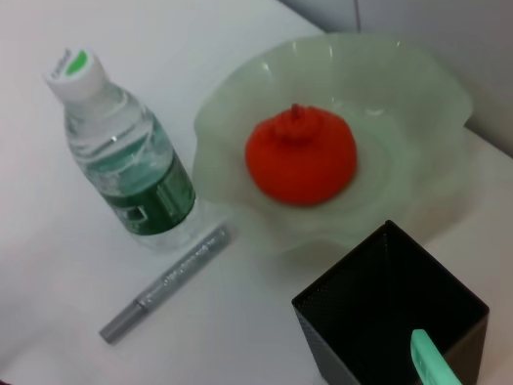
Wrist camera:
Width across the fruit plate seen at 405,108, please.
Answer: Approximately 20.0 cm.
Please tell me whether the fruit plate seen at 405,108 or the bottle seen at 120,146 is farther from the camera.
Answer: The fruit plate.
From this photo, how wide is the bottle seen at 120,146?
Answer: Approximately 5.9 cm.
